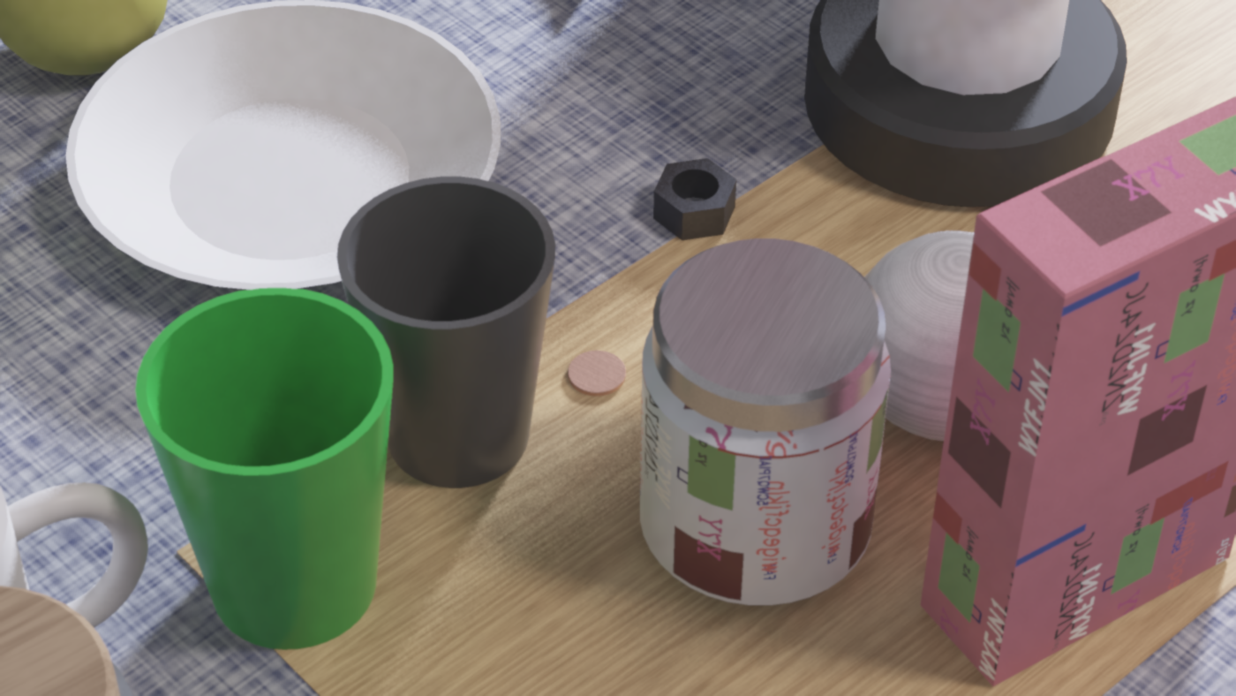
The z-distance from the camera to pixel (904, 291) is seventy-nine centimetres.
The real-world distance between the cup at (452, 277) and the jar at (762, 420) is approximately fourteen centimetres.
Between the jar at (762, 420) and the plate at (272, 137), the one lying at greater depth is the plate.
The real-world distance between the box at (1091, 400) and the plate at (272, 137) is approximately thirty-six centimetres.
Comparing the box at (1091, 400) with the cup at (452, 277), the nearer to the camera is the box.
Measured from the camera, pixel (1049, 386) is sixty-six centimetres away.
